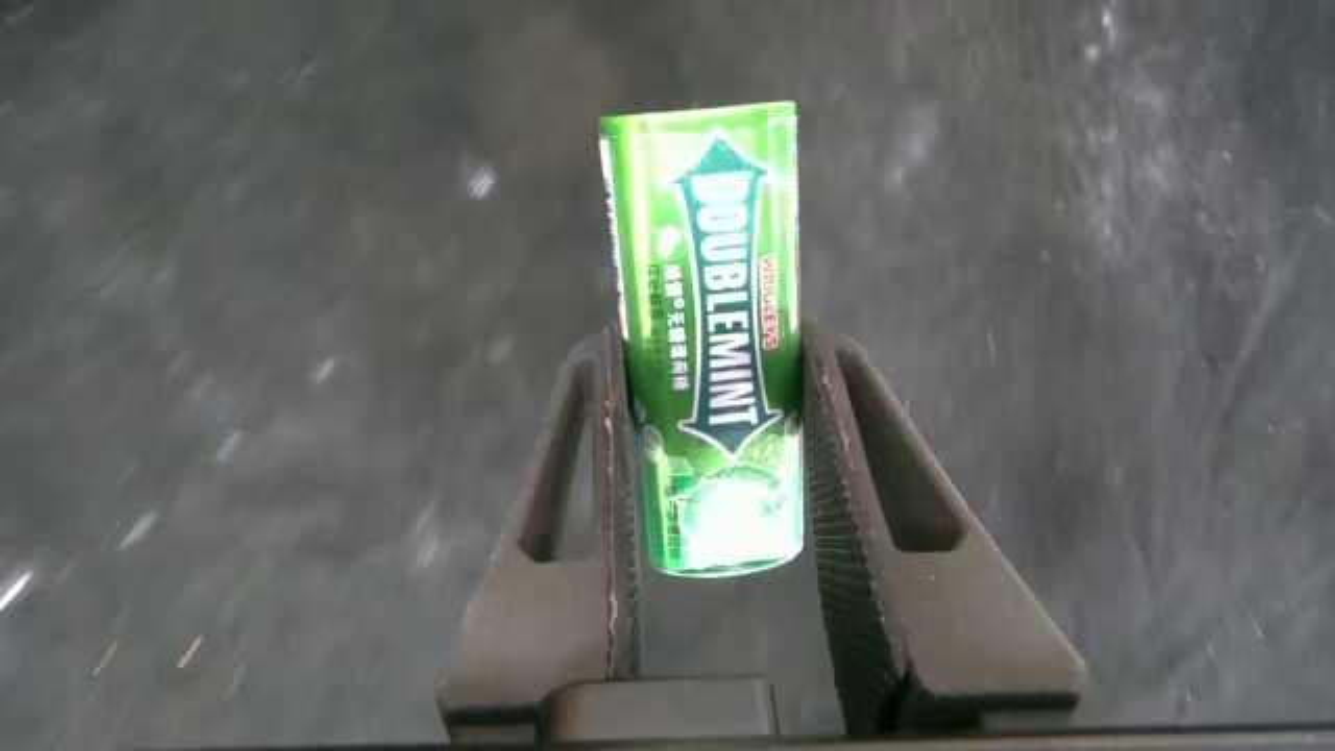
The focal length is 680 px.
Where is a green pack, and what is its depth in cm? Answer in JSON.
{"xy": [701, 163], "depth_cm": 9.7}
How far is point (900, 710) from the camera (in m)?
0.07
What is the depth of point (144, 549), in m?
0.13
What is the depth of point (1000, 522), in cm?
23.1
